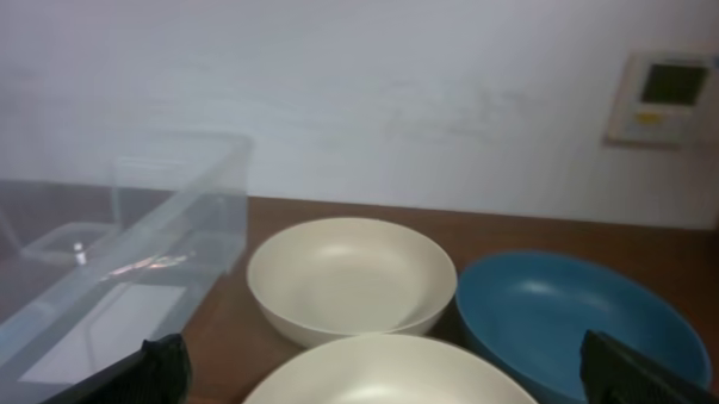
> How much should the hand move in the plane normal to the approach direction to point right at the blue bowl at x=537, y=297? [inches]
right: 6.8 inches, down: 7.2 inches
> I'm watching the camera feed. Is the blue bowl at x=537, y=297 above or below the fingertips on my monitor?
above
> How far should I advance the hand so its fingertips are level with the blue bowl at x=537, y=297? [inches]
about 10.6 inches
